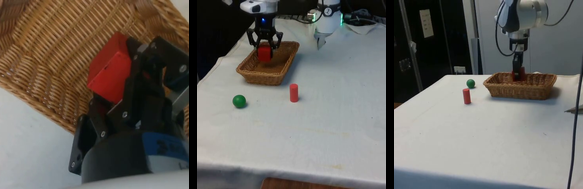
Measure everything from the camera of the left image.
**Question:** For this image, determine the depth of the wicker basket located at x=22, y=47.
A. 864 millimeters
B. 512 millimeters
C. 179 millimeters
D. 303 millimeters
**Answer:** D

**Question:** Range to the surface at x=1, y=170?
A. 446 millimeters
B. 224 millimeters
**Answer:** A

**Question:** Which has more distance from the camera: the surface at x=23, y=32 or the surface at x=33, y=144?
A. the surface at x=33, y=144
B. the surface at x=23, y=32
**Answer:** A

**Question:** Range to the surface at x=27, y=29?
A. 44 millimeters
B. 83 millimeters
C. 155 millimeters
D. 289 millimeters
**Answer:** D

**Question:** How far into the scene is the surface at x=83, y=62, counting from the camera?
A. 490 millimeters
B. 766 millimeters
C. 313 millimeters
**Answer:** C

